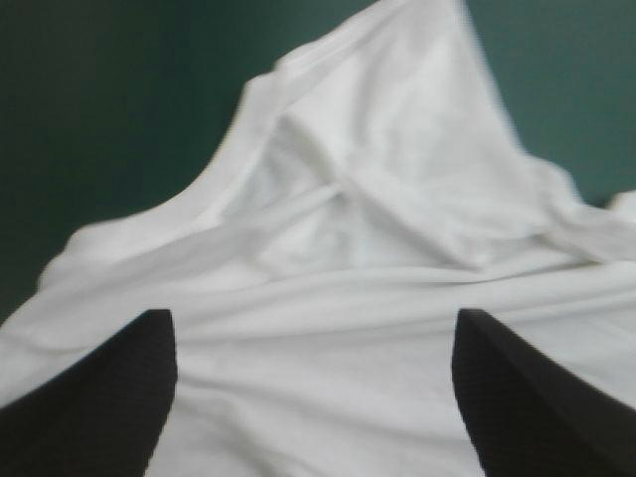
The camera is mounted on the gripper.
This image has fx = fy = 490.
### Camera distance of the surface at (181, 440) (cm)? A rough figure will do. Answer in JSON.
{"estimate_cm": 30}

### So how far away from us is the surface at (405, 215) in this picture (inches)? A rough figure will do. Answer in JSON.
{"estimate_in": 13}

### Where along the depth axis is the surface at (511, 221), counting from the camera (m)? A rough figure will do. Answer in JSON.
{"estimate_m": 0.35}

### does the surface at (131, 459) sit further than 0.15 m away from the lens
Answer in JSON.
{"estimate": false}

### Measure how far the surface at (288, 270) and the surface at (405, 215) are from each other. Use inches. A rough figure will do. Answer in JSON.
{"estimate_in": 4}

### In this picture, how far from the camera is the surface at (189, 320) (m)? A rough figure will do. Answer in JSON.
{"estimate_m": 0.31}

